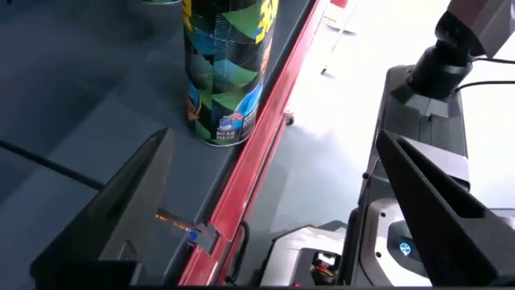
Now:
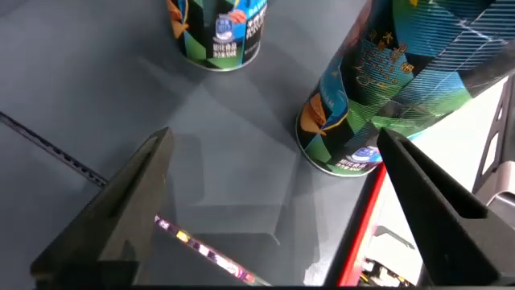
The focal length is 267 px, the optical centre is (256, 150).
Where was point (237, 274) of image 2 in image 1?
hidden
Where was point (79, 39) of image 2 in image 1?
[14, 65]
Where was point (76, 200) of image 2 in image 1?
[15, 175]
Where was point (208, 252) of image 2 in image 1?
hidden
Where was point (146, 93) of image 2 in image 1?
[71, 99]
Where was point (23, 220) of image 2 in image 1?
out of view
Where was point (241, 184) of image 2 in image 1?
hidden
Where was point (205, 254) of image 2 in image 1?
hidden
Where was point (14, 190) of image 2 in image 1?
out of view
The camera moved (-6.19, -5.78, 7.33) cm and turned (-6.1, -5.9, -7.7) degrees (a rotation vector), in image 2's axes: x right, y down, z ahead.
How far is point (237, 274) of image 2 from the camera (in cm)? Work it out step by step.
Match in image 1: hidden, so can't triangulate
Depth ≈ 15.0 cm
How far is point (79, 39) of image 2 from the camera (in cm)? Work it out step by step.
Match in image 1: (14, 65)
Lens distortion: small
Corrected for the turn = (14, 65) rotated by (6.1, 5.9, 7.7) degrees = (65, 12)
Disparity in y = 12 − 39 = -27 px
Pixels from centre = 12 − 150 = -138 px
Depth = (focal length × move down − pixels from centre × move ahead) ÷ disparity = (267 × (-5.78) − (-138) × 7.33) ÷ (-27) = (-1543.26 − (-1011.54)) ÷ (-27) = -531.72 ÷ (-27) = 19.7 cm
